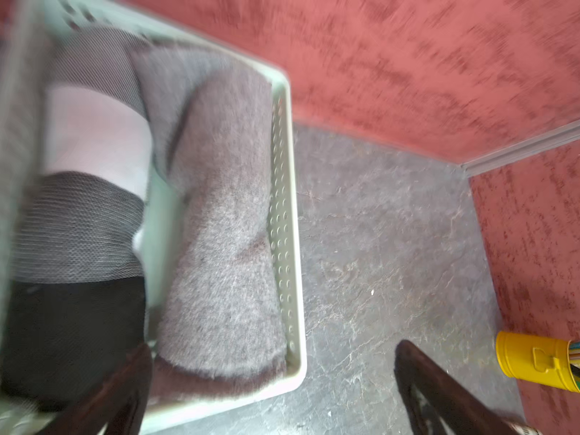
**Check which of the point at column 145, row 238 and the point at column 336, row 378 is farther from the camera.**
The point at column 336, row 378

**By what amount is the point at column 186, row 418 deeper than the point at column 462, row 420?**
11.6 centimetres

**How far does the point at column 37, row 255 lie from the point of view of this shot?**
16.4 centimetres

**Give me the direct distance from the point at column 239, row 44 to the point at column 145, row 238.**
25.4 centimetres

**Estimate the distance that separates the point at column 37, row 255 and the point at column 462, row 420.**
24.8 centimetres

